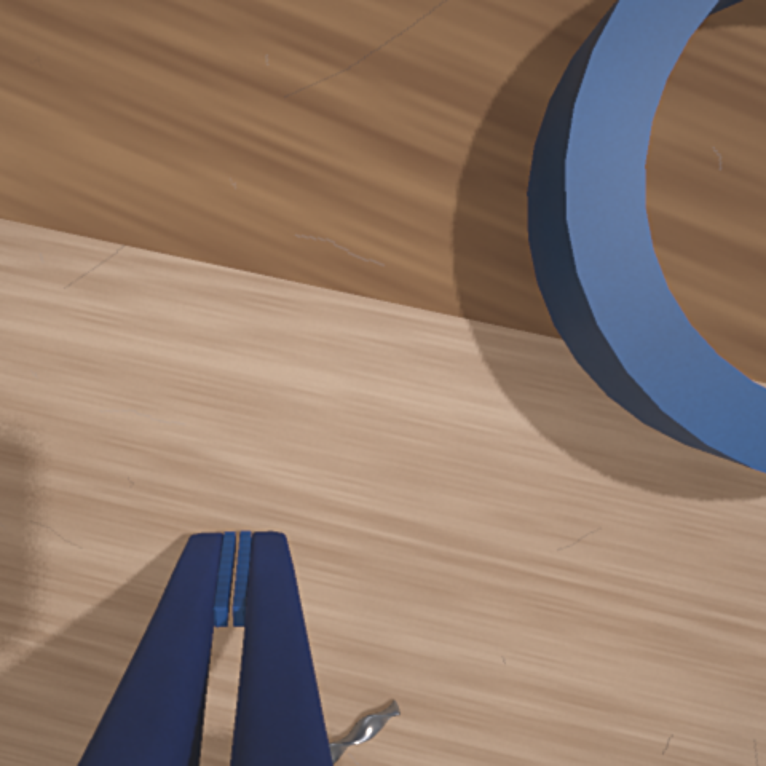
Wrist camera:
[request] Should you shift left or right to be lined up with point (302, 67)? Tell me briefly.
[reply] Relative to the gripper, point (302, 67) is on the right.
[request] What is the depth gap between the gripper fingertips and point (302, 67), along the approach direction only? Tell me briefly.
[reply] The approach-axis offset between the TCP and point (302, 67) is 0.029 m.
